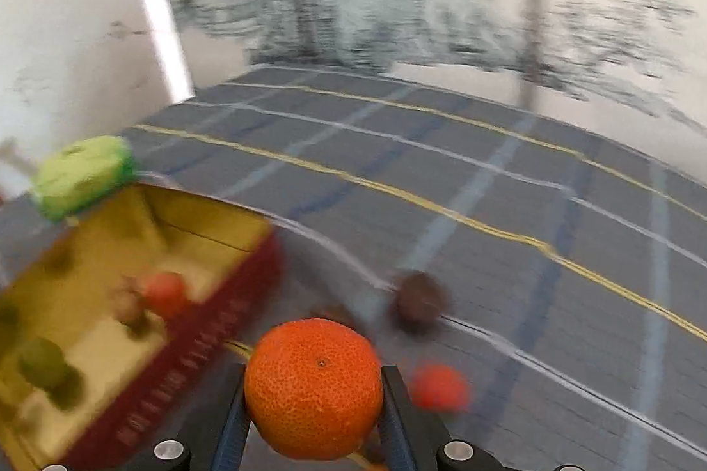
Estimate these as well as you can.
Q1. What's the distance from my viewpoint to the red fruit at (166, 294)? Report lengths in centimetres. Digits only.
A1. 26.7

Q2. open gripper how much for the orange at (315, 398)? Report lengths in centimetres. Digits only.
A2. 3.8

